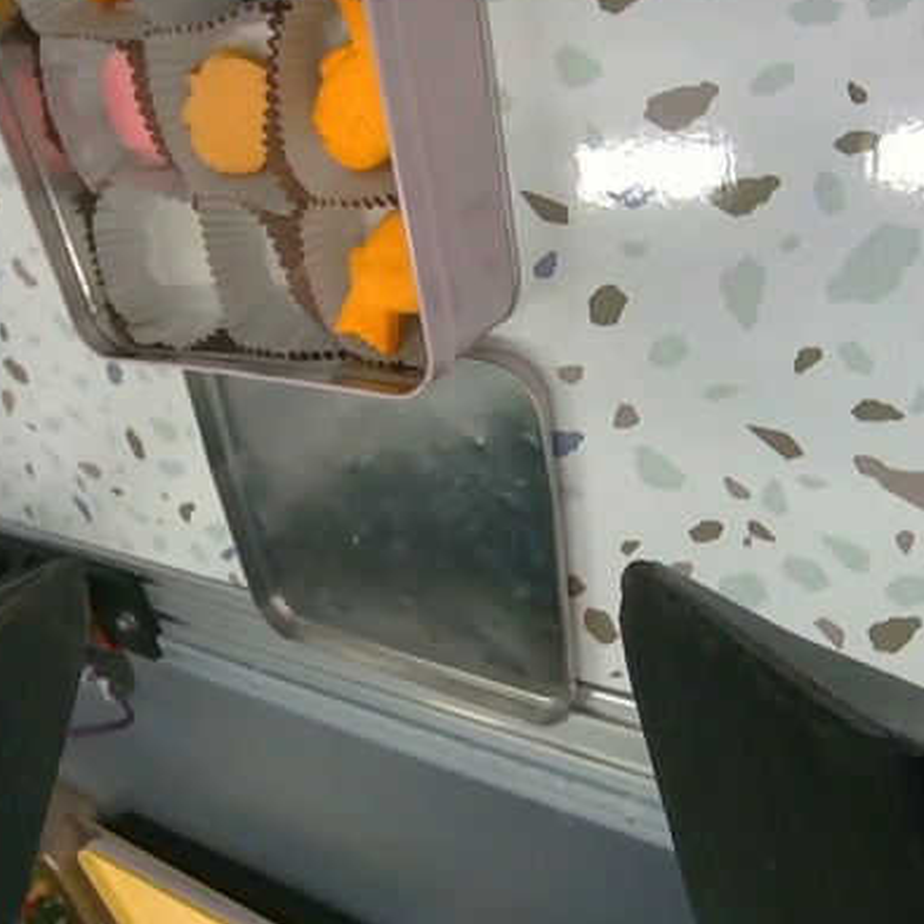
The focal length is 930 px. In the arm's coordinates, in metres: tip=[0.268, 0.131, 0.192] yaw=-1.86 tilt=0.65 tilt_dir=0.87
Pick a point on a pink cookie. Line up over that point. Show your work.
Pink cookie: pixel (114, 100)
Going straight down, the gripper lands at: (717, 223)
Error right in the picture ~ -0.236 m
Error up in the picture ~ 0.004 m
Picture right, in the arm's axes = (cos(yaw), sin(yaw)) = (cos(-1.86), sin(-1.86)) = (-0.285, -0.958)
Picture up, in the arm's axes = (-sin(yaw), cos(yaw)) = (0.958, -0.285)
Move = error right * picture right + error up * picture up = -0.236 * (-0.285, -0.958) + 0.004 * (0.958, -0.285) = (0.071, 0.225) m
New position = tip + move = (0.268, 0.131) + (0.071, 0.225) = (0.339, 0.356) m
Length of the move = sqrt(0.071**2 + 0.225**2) = 0.236 m
Lined up to begin with (within 0.02 m)? 0.236 >= 0.02, so no
